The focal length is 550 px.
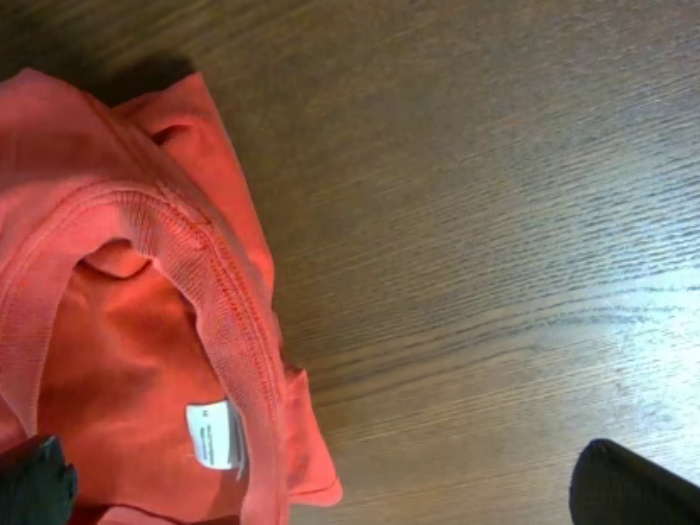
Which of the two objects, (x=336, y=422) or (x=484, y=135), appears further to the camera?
(x=336, y=422)

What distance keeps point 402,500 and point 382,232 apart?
160 mm

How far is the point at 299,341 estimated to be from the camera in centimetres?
25.8

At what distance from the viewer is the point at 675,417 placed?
0.879 ft

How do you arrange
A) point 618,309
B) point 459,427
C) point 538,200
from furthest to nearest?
point 459,427, point 618,309, point 538,200

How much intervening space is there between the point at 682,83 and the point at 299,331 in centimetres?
18.1

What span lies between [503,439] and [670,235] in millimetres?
124

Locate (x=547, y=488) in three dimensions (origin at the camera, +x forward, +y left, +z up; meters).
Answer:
(0.292, -0.104, -0.119)

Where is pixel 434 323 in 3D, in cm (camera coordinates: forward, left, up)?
(25.0, -3.8, -2.7)

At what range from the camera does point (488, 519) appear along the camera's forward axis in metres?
0.305

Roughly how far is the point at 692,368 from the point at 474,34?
7.10 inches

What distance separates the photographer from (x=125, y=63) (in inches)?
8.07

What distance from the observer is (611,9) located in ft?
0.631

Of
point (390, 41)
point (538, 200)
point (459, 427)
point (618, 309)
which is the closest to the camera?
point (390, 41)

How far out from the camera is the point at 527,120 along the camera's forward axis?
0.210 m

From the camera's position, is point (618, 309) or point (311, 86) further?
point (618, 309)

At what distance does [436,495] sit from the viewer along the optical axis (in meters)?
0.299

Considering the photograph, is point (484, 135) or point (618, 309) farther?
point (618, 309)

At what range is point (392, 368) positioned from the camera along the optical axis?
0.263 metres

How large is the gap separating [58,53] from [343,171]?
0.391 ft

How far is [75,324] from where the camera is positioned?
185 mm

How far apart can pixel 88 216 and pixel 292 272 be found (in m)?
0.100

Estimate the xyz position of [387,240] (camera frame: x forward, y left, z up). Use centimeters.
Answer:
(23.3, -1.5, 0.9)
